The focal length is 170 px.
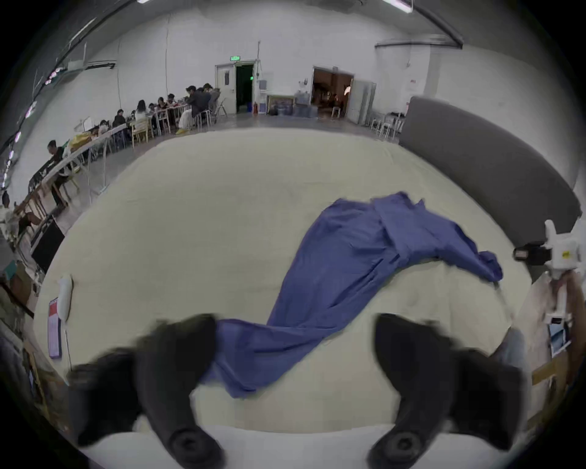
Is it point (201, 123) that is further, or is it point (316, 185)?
point (201, 123)

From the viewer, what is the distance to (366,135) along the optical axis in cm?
403.0

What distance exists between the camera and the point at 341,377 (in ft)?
0.583

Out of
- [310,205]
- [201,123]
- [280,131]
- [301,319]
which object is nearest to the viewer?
[301,319]

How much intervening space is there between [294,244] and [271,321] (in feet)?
0.524

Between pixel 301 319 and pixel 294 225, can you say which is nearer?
pixel 301 319

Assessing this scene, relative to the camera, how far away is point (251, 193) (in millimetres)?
467

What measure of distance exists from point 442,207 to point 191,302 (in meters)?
0.850

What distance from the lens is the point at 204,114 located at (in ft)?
11.397

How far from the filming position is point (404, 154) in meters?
1.008

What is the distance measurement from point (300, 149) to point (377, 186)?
0.417 metres

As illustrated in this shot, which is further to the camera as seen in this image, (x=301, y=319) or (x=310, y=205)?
(x=310, y=205)

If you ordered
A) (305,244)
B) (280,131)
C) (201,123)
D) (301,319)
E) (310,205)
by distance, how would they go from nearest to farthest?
(301,319)
(305,244)
(310,205)
(280,131)
(201,123)

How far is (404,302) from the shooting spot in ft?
0.833

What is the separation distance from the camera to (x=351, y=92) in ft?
16.203

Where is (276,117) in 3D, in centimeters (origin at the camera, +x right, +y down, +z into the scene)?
(-51.9, -373.4, 471.9)

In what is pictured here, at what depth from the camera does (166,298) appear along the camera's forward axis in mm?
235

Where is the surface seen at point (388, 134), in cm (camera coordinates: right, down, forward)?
(308.2, -325.5, 446.1)

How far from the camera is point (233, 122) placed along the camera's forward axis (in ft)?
13.121

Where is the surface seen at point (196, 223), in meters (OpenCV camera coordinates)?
(-0.229, -0.027, 0.368)

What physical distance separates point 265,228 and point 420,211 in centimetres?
42.6

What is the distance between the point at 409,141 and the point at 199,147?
59.78 inches

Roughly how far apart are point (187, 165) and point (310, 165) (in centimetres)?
51.5
